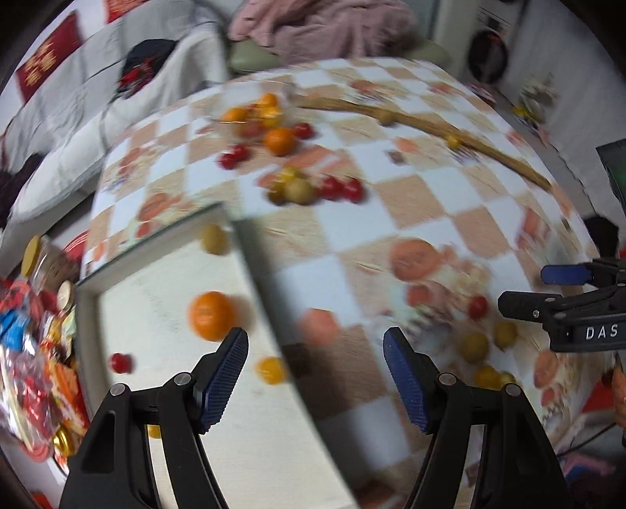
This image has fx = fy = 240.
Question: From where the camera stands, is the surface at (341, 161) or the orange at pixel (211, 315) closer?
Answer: The orange at pixel (211, 315)

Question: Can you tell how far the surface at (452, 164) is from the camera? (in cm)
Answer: 25.8cm

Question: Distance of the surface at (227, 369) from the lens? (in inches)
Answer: 3.3in

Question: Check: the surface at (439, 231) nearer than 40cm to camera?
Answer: Yes

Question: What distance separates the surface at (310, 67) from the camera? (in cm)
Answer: 36.0cm

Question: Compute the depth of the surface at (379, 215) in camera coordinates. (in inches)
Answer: 9.0in

